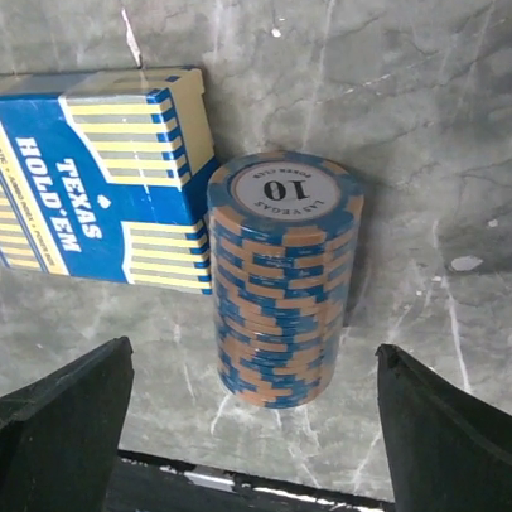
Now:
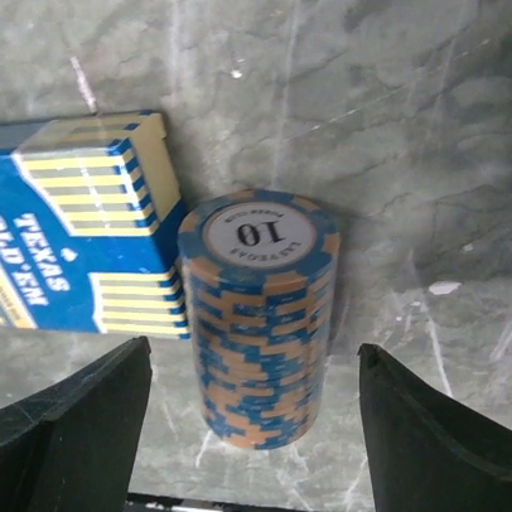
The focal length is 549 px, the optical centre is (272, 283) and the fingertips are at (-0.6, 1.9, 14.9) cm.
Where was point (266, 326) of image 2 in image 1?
[283, 278]
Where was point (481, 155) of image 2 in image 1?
[511, 127]
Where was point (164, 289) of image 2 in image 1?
[191, 242]
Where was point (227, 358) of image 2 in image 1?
[244, 309]
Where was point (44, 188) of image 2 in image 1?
[85, 133]
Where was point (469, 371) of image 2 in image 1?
[486, 353]
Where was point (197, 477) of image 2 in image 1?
[211, 443]
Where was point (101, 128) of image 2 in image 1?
[143, 78]
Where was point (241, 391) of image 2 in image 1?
[255, 345]
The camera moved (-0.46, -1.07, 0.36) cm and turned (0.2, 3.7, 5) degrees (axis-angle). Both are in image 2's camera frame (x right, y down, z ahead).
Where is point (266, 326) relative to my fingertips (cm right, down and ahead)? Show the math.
In image 1: (283, 278)
Lens distortion: small
Corrected for the turn = (283, 278) rotated by (-0.2, -3.7, -5) degrees = (247, 281)
Parallax in y = 281 − 326 = -45 px
Pixels from centre = 281 − 283 = -2 px
Depth = (focal length × move down − pixels from centre × move ahead) ÷ parallax = (549 × (-1.07) − (-2) × 0.36) ÷ (-45) = (-587.43 − (-0.72)) ÷ (-45) = -586.71 ÷ (-45) = 13.0 cm
Right of the camera = (x − centre x) × depth ÷ focal length = (266 − 272) × 13.0 ÷ 549 = -0.1 cm
Down from the camera = (y − centre y) × depth ÷ focal length = (326 − 283) × 13.0 ÷ 549 = 1.0 cm
From the fingertips = (right, down, depth) − fingertips = (-0.1, 1.0, 13.0) − (-0.6, 1.9, 14.9) = (0.5, -0.9, -1.9) cm
Would closing now pinch that exact spot? no
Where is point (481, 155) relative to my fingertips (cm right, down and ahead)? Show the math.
In image 1: (511, 127)
Lens distortion: small
Corrected for the turn = (511, 127) rotated by (-0.2, -3.7, -5) degrees = (456, 115)
Parallax in y = 115 − 155 = -40 px
Pixels from centre = 115 − 283 = -168 px
Depth = (focal length × move down − pixels from centre × move ahead) ÷ parallax = (549 × (-1.07) − (-168) × 0.36) ÷ (-40) = (-587.43 − (-60.48)) ÷ (-40) = -526.95 ÷ (-40) = 13.2 cm
Right of the camera = (x − centre x) × depth ÷ focal length = (481 − 272) × 13.2 ÷ 549 = 5.0 cm
Down from the camera = (y − centre y) × depth ÷ focal length = (155 − 283) × 13.2 ÷ 549 = -3.1 cm
From the fingertips = (right, down, depth) − fingertips = (5.0, -3.1, 13.2) − (-0.6, 1.9, 14.9) = (5.6, -5.0, -1.7) cm
Would closing now pinch that exact spot? no
